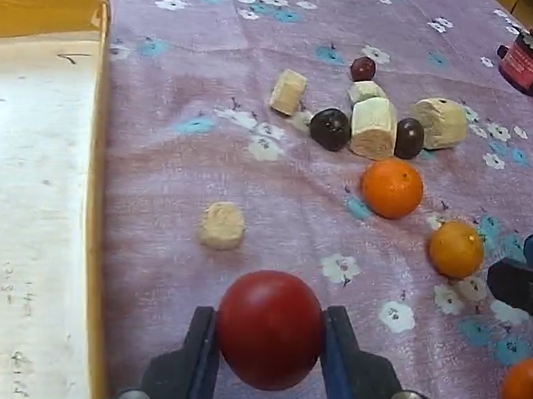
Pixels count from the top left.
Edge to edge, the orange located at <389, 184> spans 4 centimetres.
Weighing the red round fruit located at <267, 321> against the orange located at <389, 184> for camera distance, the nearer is the red round fruit.
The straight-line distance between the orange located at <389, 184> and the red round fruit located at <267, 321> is 15 centimetres.
